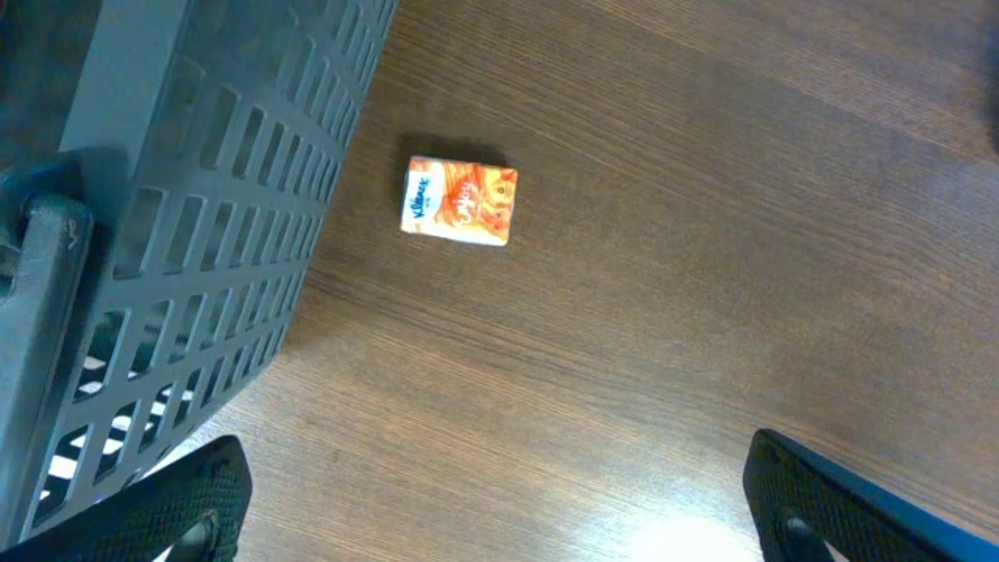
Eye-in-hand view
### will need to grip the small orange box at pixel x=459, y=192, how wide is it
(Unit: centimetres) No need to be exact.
Best guess: 5 centimetres.

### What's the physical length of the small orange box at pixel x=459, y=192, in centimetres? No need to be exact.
Roughly 7 centimetres.

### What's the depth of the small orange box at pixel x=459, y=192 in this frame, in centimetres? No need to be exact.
Depth: 35 centimetres.

